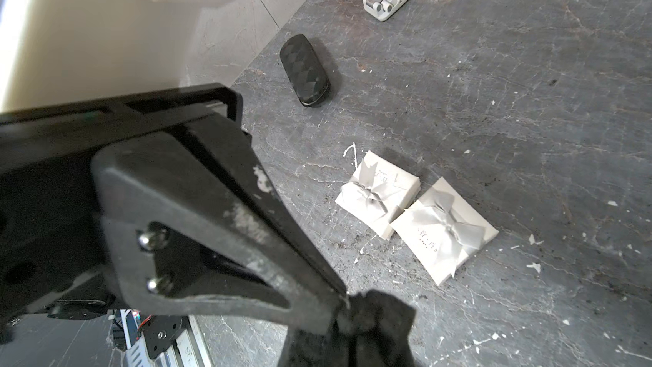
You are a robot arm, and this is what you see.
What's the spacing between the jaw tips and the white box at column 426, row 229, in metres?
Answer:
It's 0.18 m.
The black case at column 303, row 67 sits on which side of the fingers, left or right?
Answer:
Should be left.
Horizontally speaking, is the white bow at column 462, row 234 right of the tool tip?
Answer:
yes
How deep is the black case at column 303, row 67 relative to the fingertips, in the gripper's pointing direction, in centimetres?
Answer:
Roughly 39 cm.
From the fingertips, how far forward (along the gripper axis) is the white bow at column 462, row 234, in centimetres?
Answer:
14 cm or so.
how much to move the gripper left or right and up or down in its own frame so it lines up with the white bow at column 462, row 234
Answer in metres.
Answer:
Aligning the claw with the white bow at column 462, row 234 in the end effector's frame takes 0.09 m right and 0.06 m down.
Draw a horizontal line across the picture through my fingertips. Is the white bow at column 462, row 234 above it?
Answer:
Yes.
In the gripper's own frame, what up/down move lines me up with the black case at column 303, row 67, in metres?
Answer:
It's 0.06 m up.
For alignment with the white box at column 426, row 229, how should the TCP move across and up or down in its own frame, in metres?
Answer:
The gripper should go 0.06 m right and 0.06 m down.
